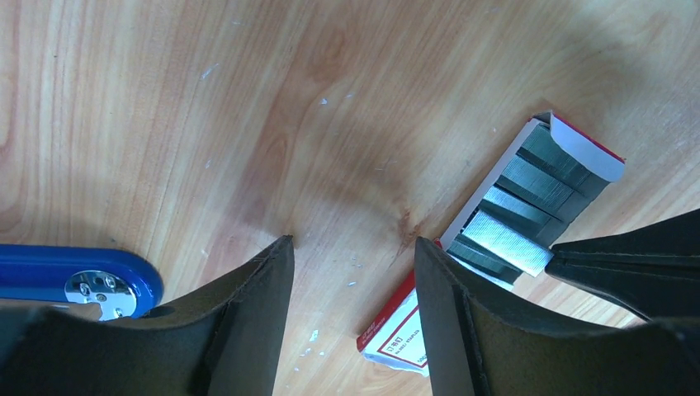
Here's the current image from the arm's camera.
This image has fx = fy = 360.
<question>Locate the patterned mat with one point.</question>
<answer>No patterned mat in view, so I can't say.</answer>
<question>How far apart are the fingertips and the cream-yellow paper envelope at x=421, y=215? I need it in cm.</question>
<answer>There isn't a cream-yellow paper envelope in this view.</answer>
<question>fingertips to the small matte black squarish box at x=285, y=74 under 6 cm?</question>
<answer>I can't tell, because I don't see any small matte black squarish box.</answer>
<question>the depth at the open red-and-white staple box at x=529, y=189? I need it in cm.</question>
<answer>Roughly 13.6 cm.</answer>
